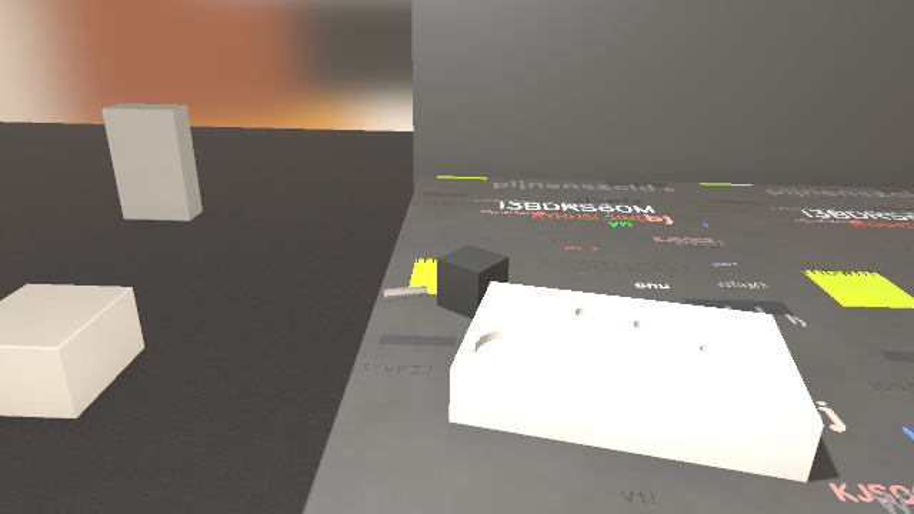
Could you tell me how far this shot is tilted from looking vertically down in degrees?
67 deg.

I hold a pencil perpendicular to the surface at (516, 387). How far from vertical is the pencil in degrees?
90 deg.

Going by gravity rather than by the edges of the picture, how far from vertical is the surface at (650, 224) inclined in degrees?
90 deg.

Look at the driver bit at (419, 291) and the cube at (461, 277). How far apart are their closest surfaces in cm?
1.7cm.

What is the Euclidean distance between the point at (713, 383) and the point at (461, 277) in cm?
19.4cm.

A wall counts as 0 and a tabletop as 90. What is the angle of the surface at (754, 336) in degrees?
90 deg.

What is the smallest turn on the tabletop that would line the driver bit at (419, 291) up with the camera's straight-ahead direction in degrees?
76 deg.

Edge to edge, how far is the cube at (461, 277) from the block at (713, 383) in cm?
1.1cm.

